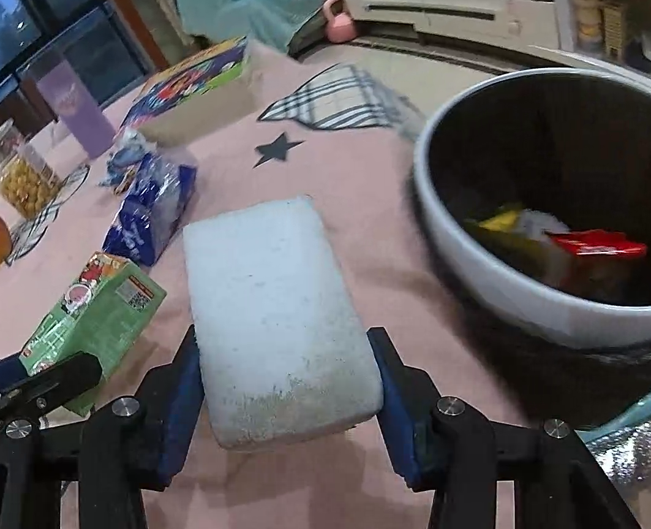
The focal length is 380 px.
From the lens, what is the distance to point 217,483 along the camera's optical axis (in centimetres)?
15.0

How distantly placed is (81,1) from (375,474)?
4.30m

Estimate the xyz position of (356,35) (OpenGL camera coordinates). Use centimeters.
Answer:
(19.2, 118.4, -171.1)

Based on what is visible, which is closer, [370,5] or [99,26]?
[370,5]

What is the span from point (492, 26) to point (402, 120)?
3.798 ft

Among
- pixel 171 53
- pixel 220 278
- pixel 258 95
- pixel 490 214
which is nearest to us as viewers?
pixel 220 278

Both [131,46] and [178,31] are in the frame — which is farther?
[131,46]

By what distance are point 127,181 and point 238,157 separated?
0.453 feet

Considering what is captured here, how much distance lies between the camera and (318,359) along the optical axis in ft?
0.32

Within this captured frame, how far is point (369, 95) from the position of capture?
1.055 feet

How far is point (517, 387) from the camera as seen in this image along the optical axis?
0.14 meters

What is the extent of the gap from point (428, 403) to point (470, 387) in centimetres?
7.2

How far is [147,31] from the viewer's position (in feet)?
6.85

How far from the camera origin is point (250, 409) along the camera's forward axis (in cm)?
9.3

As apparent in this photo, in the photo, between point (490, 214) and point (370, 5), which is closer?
point (490, 214)

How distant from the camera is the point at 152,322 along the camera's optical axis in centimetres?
22.8

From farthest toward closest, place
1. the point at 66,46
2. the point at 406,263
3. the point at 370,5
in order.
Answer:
the point at 66,46, the point at 370,5, the point at 406,263

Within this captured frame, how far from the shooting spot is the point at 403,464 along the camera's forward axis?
0.08 metres

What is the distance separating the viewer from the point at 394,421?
8.8 cm

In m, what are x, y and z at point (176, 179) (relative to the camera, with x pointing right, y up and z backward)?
(-0.118, 0.067, -0.278)

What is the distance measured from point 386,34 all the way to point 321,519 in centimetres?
193.7

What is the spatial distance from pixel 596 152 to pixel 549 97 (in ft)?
0.18

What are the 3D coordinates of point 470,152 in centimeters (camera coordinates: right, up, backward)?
(10.0, 7.3, -23.6)
